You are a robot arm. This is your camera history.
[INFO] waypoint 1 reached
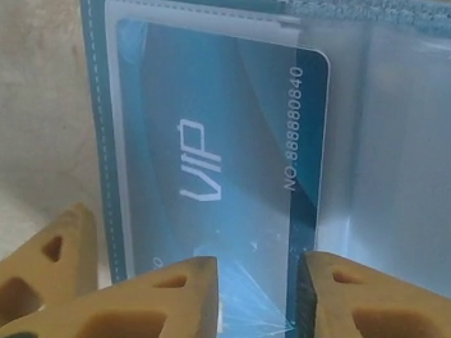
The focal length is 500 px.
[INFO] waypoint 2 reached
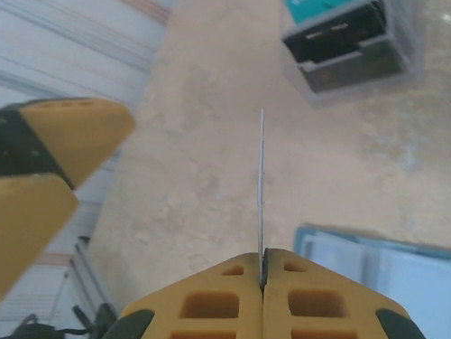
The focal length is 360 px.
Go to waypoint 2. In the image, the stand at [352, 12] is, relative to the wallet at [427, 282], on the left.
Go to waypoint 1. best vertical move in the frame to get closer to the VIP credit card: up
